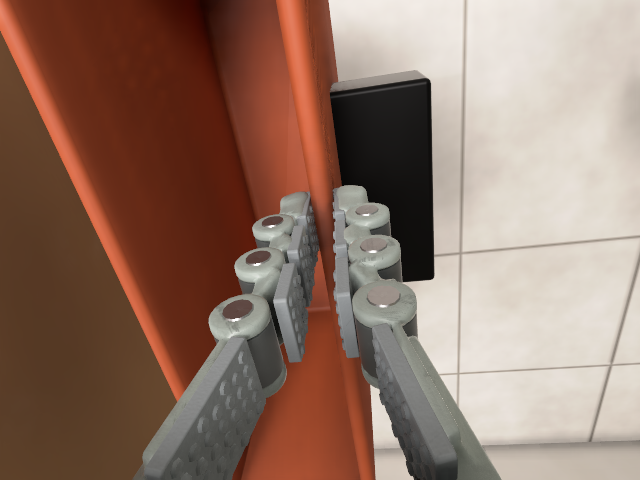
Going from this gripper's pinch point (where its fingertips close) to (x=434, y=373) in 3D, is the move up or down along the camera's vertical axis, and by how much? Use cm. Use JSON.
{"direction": "down", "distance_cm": 2.9}

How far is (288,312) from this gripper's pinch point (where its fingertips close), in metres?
0.054

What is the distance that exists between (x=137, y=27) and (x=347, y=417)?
11.24 inches

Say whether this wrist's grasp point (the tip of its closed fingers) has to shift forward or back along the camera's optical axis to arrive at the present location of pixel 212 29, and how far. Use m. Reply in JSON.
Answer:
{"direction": "forward", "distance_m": 0.146}

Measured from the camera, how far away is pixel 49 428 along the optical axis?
26.5cm

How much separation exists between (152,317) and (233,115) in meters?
0.197

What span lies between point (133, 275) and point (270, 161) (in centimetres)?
19.2

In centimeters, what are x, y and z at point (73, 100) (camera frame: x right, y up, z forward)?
(-9.3, 5.3, 14.9)

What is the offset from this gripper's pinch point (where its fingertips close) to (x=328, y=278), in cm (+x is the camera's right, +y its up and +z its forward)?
(0.2, -1.9, 1.7)

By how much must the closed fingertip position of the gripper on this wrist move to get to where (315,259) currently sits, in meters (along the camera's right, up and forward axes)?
(-0.004, -0.010, 0.001)

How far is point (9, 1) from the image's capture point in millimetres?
125

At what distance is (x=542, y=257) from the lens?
0.695 m

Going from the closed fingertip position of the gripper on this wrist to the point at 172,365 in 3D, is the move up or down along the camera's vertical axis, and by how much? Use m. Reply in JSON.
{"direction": "down", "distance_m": 0.066}

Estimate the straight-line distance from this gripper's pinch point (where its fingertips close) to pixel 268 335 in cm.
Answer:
6.2

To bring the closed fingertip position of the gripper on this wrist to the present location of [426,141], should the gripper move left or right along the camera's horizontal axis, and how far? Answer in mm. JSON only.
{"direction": "right", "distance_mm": 53}

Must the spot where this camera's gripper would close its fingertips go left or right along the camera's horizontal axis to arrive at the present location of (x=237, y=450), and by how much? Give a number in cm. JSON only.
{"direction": "left", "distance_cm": 2.0}

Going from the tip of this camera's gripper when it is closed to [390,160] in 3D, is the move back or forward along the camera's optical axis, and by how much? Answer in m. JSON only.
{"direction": "forward", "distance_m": 0.062}

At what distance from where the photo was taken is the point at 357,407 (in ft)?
0.669

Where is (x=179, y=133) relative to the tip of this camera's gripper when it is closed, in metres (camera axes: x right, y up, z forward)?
(-0.085, 0.060, 0.083)

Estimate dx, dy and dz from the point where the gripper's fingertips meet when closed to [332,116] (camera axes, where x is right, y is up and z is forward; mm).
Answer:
(4, 61, 51)
